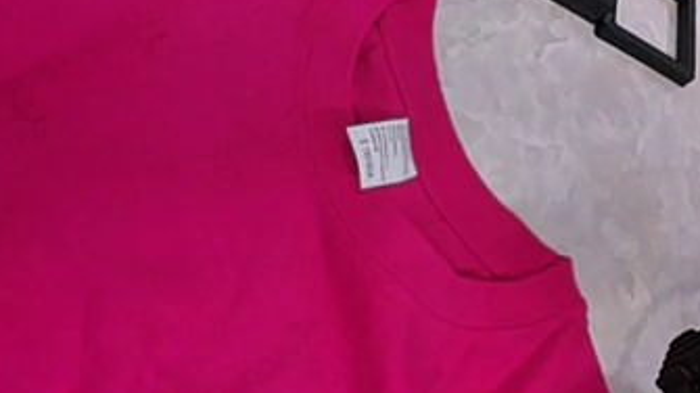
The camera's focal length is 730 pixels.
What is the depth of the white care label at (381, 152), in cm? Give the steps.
Physical size ≈ 2.4 cm
Edge pixels: (377, 122), (387, 184)
Size in pixels = √((387 − 377)² + (184 − 122)²) = 63 px
Depth = focal length × physical size ÷ size in pixels = 730 × 2.4 ÷ 63 = 27.8 cm
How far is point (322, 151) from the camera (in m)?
0.289
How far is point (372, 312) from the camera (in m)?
0.277
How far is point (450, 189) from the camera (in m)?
0.312
